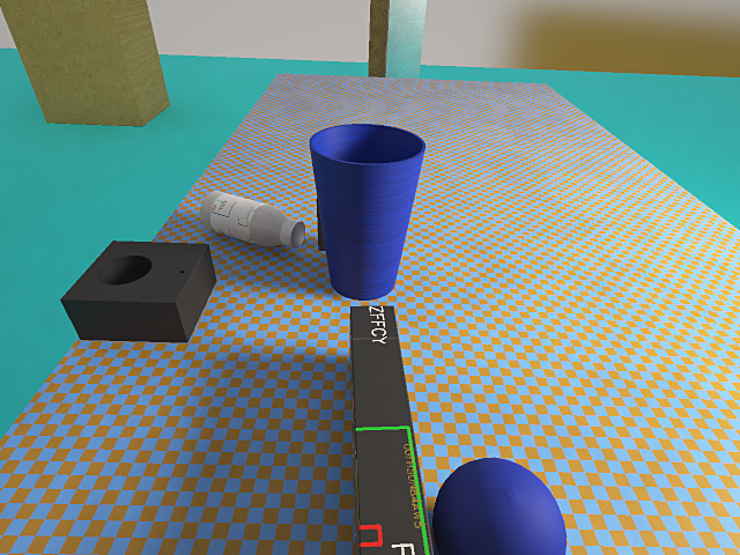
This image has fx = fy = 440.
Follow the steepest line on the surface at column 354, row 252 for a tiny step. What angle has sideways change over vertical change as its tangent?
6 deg.
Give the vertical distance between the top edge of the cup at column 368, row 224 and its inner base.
13.5 cm.
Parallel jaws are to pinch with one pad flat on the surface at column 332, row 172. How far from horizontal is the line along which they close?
6 deg.
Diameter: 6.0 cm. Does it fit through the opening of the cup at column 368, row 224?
Yes.
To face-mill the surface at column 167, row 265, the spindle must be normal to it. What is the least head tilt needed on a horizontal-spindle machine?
90 deg.
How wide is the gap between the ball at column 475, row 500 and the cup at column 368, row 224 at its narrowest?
19.3 cm.
